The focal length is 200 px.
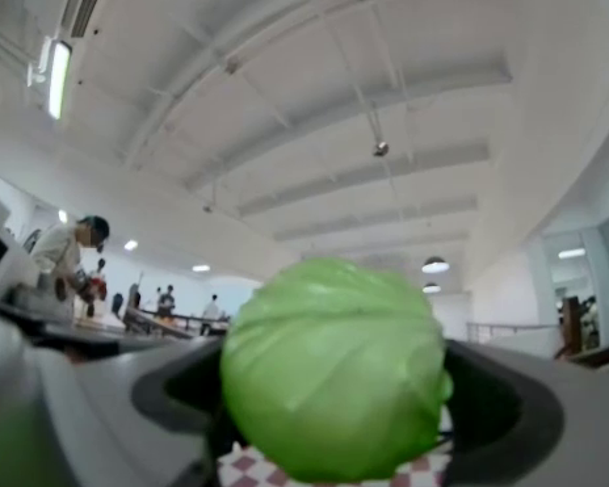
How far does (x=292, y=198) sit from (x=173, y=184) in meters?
2.471

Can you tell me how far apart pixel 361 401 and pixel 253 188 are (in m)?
4.300

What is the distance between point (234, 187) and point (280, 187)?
37.20 inches

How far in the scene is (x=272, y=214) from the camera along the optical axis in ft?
15.751

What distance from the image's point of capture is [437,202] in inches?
142.00

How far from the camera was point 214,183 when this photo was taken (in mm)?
3604

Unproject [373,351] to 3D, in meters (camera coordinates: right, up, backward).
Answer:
(0.025, -0.040, -0.065)

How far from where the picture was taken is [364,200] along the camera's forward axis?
397.6cm

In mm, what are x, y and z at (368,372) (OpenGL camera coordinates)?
(22, -47, -61)

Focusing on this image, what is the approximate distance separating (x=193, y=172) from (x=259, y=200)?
1.562m

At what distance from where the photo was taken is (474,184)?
287.5 cm

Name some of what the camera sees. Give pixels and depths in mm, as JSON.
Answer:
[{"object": "cabbage", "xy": [335, 369], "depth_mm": 63}]

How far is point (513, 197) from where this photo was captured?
190.7 cm

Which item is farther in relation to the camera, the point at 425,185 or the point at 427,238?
the point at 427,238

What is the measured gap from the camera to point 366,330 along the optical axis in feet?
0.227

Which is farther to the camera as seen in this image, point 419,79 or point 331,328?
point 419,79

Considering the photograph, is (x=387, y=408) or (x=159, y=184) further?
(x=159, y=184)

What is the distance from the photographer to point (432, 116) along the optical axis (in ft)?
6.757
